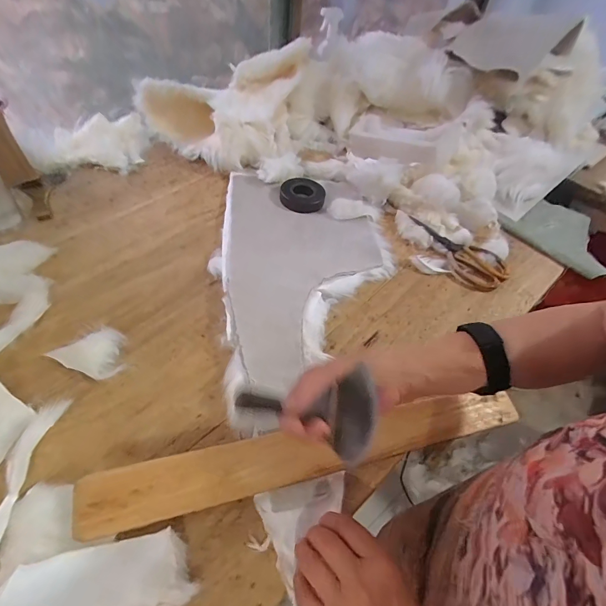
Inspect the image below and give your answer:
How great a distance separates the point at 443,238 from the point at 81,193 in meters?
0.692

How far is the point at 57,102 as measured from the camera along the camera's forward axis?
1.836 meters

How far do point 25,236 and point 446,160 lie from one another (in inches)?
33.18

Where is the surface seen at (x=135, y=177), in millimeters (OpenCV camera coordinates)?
(-346, -260, 724)

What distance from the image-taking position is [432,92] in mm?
885

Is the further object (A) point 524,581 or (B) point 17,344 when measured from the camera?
(B) point 17,344

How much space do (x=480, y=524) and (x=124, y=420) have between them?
37.3 centimetres

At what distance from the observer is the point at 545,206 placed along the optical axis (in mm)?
757

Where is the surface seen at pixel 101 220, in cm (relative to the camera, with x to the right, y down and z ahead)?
(-36.0, -14.8, 62.4)

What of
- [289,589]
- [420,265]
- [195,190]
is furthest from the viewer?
[195,190]

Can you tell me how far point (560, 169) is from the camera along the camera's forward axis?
796 millimetres

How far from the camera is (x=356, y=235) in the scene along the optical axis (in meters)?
0.634

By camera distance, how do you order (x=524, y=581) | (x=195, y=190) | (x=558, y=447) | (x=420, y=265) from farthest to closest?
(x=195, y=190) > (x=420, y=265) > (x=558, y=447) > (x=524, y=581)

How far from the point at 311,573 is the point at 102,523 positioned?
0.186 metres

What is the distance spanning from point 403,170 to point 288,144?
12.55 inches

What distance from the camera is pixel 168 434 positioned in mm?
398

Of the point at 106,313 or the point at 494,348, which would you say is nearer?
the point at 494,348

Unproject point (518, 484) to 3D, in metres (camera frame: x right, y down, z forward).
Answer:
(0.159, 0.134, 0.259)

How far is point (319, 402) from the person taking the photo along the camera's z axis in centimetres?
31.1

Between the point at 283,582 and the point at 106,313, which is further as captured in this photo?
the point at 106,313

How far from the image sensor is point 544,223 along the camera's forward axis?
73.7 cm

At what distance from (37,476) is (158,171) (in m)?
0.598

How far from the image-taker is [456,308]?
56.7cm
